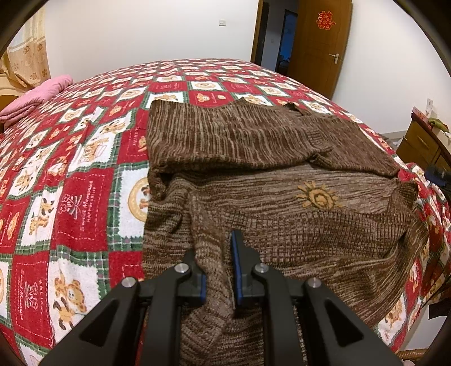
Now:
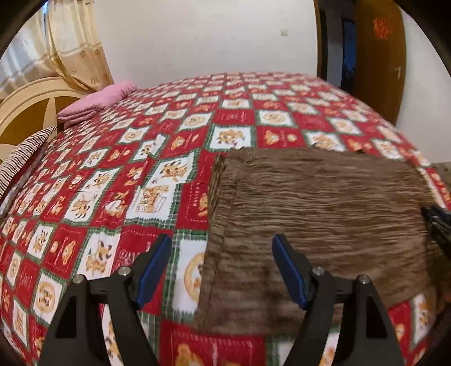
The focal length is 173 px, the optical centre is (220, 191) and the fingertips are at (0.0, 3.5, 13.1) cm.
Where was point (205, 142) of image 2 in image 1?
[141, 104]
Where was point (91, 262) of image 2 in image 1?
[34, 224]
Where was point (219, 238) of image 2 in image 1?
[160, 154]
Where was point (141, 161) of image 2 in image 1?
[80, 130]
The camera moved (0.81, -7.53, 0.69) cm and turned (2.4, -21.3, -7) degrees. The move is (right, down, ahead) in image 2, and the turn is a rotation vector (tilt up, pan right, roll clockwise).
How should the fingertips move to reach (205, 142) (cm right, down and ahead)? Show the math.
Same point in image 1: (141, 104)
Lens distortion: too large to triangulate
Depth by eye: about 31.3 cm
Right of the camera: about -2.8 cm
Down from the camera: about -9.1 cm
Offset = (right, down, depth) - fingertips = (-2.8, -9.1, 31.3) - (0.0, 3.5, 13.1) = (-2.8, -12.6, 18.2) cm
Between the fingers? no
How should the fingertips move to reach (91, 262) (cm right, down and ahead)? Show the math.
Same point in image 1: (34, 224)
Lens distortion: too large to triangulate
Depth by eye: about 16.7 cm
Right of the camera: about -17.1 cm
Down from the camera: about 9.4 cm
Offset = (right, down, depth) - fingertips = (-17.1, 9.4, 16.7) - (0.0, 3.5, 13.1) = (-17.1, 5.9, 3.6) cm
Between the fingers? no
